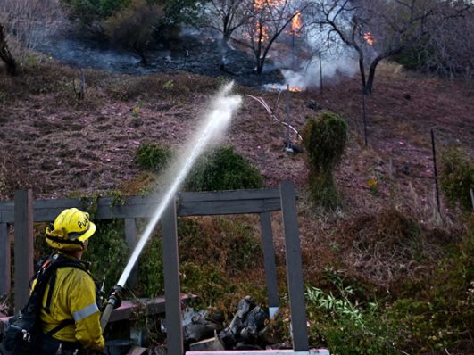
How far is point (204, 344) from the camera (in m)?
5.645
